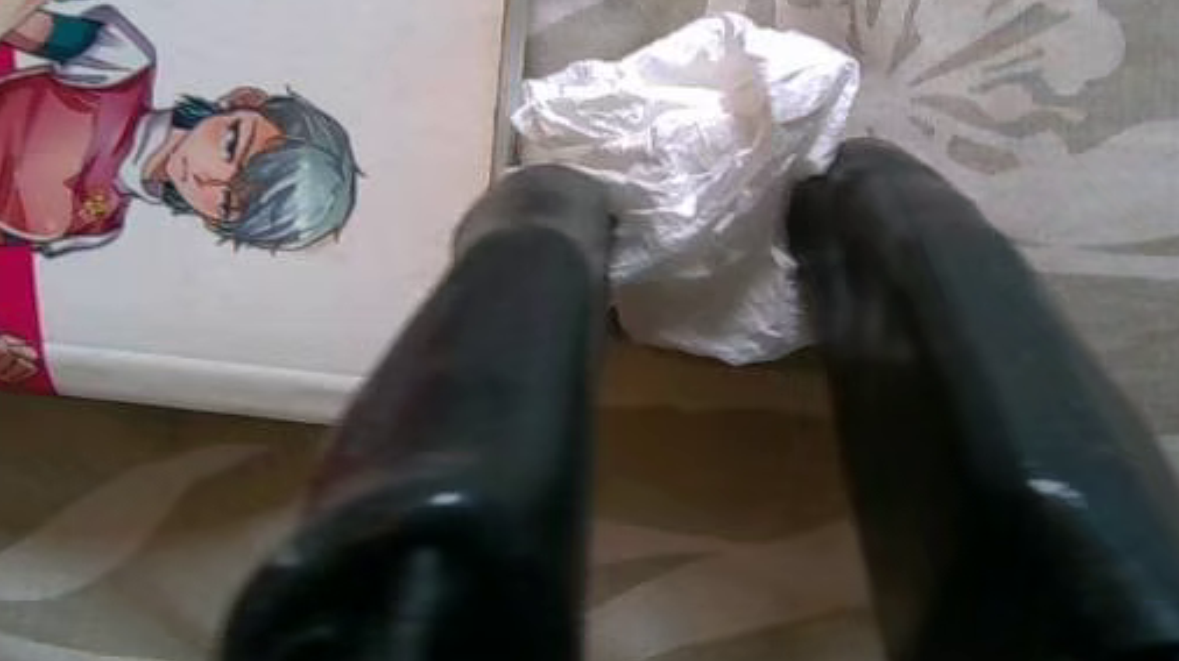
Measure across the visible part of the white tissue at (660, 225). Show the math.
True size ≈ 4.1 cm
Edges: (638, 339), (701, 19)
Apparent size = sqrt((701 - 638)^2 + (339 - 19)^2) = 326 px
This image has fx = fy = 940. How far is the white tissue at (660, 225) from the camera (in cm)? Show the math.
Depth = focal length * true size / apparent size = 940 * 4.1 / 326 = 11.8 cm
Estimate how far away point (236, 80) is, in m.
0.107
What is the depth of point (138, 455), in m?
0.127
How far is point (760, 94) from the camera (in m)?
0.109
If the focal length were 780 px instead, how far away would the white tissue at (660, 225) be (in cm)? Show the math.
Depth = focal length * true size / apparent size = 780 * 4.1 / 326 = 9.8 cm
